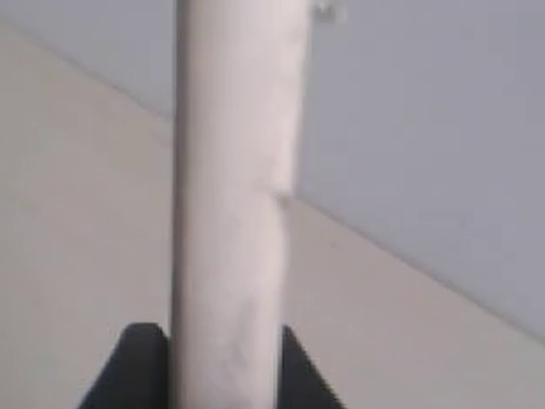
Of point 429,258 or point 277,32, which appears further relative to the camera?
point 429,258

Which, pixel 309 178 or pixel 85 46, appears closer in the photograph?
pixel 309 178

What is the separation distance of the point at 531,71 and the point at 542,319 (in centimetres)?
13.7

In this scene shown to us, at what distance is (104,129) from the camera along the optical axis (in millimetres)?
538

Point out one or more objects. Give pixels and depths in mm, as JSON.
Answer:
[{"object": "brush handle", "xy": [242, 76], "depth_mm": 72}]

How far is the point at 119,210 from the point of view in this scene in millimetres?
490

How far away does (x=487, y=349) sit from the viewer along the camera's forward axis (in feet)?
1.406

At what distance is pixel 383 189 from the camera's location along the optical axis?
437 millimetres

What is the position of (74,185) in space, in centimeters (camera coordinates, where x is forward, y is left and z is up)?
(50.3, 11.6, 1.1)

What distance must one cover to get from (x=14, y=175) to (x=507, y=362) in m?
0.290

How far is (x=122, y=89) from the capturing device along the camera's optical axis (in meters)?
0.556

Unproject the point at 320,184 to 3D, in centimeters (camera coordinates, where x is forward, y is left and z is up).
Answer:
(47.1, -2.5, 1.1)

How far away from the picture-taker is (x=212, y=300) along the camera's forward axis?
3.20 inches

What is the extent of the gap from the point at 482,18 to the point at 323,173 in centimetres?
15.3

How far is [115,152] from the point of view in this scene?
1.719ft

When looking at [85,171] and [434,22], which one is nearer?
[434,22]

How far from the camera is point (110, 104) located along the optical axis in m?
0.555

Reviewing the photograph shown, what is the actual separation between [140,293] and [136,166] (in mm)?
96
